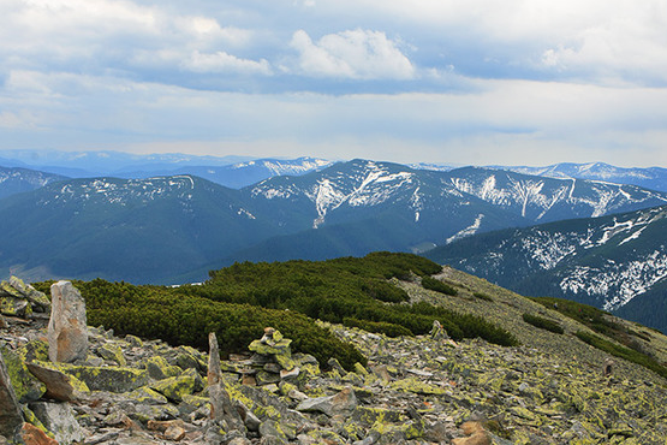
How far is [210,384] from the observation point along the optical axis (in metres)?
13.6

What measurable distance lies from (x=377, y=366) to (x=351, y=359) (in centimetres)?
157

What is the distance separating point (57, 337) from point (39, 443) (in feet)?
25.1

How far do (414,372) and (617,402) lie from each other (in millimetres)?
8525

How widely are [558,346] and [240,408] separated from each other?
35973 millimetres

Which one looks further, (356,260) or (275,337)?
(356,260)

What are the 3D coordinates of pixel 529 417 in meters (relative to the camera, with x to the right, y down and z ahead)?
(5.91, 5.94, 18.56)

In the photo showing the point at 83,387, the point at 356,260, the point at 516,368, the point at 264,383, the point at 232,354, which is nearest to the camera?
the point at 83,387

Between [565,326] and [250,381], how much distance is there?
144 ft

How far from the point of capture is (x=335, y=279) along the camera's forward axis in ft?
157

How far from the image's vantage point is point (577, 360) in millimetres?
39219

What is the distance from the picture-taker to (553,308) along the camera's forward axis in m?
72.4

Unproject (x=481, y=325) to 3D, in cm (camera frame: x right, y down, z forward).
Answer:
(919, 652, 3886)

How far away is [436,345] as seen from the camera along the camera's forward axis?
97.0 ft

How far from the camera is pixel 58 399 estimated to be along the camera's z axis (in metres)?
10.8

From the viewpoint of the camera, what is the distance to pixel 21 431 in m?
7.84

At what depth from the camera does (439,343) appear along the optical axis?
30310mm

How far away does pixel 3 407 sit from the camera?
8.22 meters

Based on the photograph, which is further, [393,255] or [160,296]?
[393,255]

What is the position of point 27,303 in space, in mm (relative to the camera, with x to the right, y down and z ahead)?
(-11246, 3044, 22722)

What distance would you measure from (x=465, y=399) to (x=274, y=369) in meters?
5.96

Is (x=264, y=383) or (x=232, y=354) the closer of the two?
(x=264, y=383)

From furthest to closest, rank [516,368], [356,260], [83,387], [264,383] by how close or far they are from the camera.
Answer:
1. [356,260]
2. [516,368]
3. [264,383]
4. [83,387]
